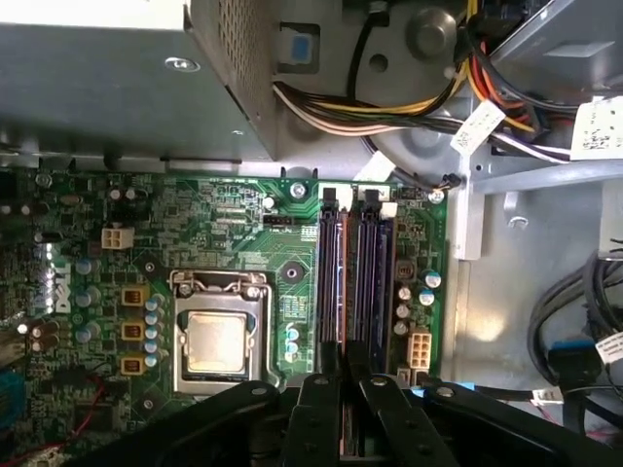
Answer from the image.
Q1. I'd like to know the distance between the square processor socket seen at column 215, row 335 and the CPU socket seen at column 224, row 306. [inches]
A1. 0.6 inches.

Q2. Find the distance between the CPU socket seen at column 224, row 306 and the camera. [inches]
A2. 7.9 inches.

Q3. What width must the gripper clear to close on the square processor socket seen at column 215, row 335, in inches?
A3. 1.2 inches.

